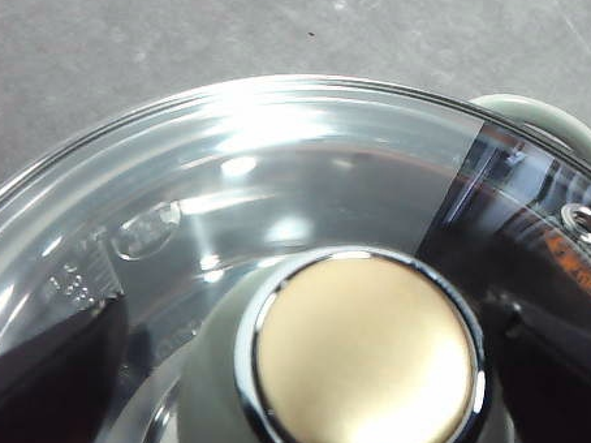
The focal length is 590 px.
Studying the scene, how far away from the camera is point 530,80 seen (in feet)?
1.332

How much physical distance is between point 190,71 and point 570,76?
0.868ft

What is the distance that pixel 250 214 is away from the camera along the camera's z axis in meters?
0.214

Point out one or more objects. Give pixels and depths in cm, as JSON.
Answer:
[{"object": "round pale green knob", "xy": [363, 362], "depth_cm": 10.7}]

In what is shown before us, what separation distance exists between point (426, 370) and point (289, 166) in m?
0.118

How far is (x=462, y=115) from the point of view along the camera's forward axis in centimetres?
20.8

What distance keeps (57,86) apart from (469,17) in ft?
0.977

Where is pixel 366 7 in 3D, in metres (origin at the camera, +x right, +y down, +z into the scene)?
(0.054, -0.162, 0.439)

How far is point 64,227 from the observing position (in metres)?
0.184

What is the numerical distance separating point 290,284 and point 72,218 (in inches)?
3.93

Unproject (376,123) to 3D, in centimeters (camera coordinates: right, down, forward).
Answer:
(2.9, -3.5, 21.1)

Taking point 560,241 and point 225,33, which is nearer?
point 560,241

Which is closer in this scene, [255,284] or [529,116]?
[255,284]

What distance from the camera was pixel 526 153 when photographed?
197mm

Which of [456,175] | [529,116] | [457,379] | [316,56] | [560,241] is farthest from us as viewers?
[316,56]

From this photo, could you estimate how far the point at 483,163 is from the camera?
20.3cm

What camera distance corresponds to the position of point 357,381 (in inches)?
4.15

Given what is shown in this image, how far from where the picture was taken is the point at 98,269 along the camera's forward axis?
0.193 m
